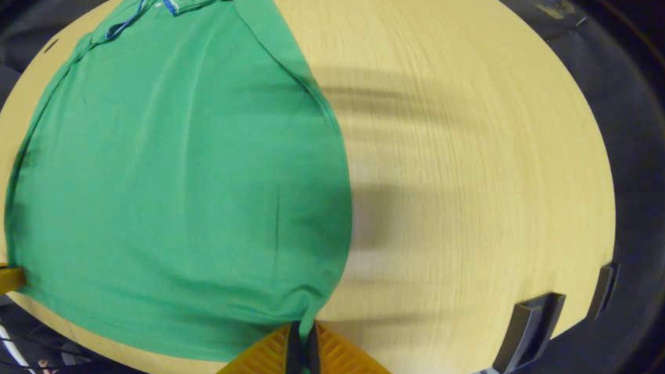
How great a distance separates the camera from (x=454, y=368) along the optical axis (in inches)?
4.74

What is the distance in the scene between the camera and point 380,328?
0.407 feet

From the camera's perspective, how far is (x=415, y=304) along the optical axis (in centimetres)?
12.8

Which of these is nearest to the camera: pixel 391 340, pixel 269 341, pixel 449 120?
pixel 269 341

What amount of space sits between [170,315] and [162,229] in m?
0.063

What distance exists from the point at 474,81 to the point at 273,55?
152mm

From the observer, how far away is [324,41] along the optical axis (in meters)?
0.157

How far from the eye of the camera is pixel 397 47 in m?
0.160

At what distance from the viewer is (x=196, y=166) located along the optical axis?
0.426ft

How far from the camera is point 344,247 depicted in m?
0.131

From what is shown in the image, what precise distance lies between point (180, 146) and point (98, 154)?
8.2 centimetres

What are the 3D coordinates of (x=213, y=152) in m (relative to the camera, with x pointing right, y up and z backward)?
(-0.067, 0.024, -0.133)

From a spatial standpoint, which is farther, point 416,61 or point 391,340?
point 416,61

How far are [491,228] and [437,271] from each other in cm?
5.1

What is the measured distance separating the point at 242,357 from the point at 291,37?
0.222 metres

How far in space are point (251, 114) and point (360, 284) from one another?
0.128m

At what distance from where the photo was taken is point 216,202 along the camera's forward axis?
0.420ft

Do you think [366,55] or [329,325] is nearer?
[329,325]

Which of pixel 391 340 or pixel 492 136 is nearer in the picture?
pixel 391 340

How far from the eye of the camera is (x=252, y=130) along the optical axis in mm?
137

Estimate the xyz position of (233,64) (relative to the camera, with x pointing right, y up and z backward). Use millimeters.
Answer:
(-63, 98, -143)

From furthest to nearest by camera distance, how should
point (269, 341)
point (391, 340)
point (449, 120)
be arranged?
point (449, 120) > point (391, 340) > point (269, 341)

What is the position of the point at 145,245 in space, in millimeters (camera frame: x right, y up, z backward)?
(-115, -38, -119)
